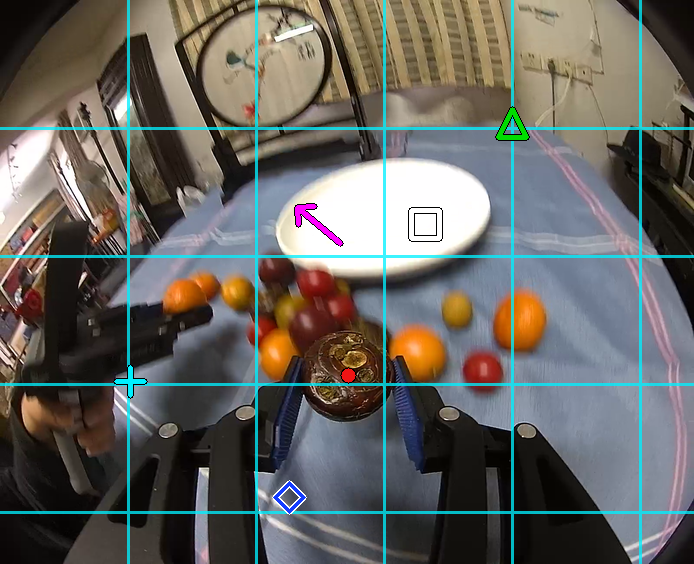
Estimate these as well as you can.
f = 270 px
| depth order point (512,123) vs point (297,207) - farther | Point (512,123) |
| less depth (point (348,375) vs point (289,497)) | Point (348,375) |
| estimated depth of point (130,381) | 24.9 cm |
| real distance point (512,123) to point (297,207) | 105.1 cm |
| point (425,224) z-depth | 29.6 cm |
